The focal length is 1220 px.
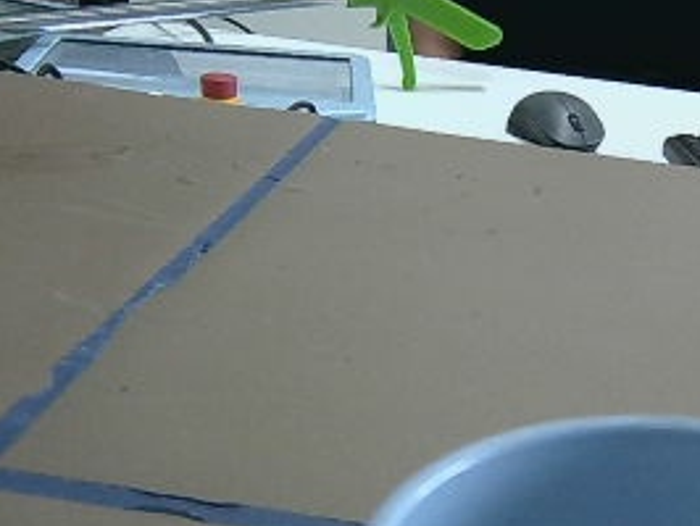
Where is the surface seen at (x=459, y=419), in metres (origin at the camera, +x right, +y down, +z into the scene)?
(0.034, 0.048, 0.373)

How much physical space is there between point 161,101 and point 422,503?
58.9cm

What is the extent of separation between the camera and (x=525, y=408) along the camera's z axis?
0.38 meters

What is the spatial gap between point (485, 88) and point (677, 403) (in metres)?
0.91

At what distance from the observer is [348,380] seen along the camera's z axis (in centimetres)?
39.4

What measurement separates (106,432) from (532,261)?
216 mm

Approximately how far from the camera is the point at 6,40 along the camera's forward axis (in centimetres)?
112.3

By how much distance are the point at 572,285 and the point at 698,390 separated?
0.09 metres

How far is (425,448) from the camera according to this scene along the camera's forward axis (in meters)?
0.35

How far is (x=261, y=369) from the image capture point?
399mm

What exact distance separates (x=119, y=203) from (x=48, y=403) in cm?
18.3

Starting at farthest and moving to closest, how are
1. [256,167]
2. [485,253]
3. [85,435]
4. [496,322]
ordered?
[256,167] > [485,253] > [496,322] > [85,435]

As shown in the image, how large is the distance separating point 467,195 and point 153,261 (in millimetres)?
172

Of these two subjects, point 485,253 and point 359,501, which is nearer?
point 359,501

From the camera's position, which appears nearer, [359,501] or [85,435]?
[359,501]

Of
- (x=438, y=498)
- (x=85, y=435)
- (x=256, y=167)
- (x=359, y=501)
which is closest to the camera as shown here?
(x=438, y=498)

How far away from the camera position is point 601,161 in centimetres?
65.2

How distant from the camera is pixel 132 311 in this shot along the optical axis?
43.6 cm

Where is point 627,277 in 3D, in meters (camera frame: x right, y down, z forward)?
(0.115, 0.006, 0.498)

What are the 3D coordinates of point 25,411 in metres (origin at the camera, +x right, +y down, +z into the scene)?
(-0.093, 0.043, 0.365)

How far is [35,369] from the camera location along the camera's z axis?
1.282 feet

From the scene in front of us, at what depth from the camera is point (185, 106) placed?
0.70 meters

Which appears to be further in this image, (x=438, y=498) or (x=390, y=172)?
(x=390, y=172)
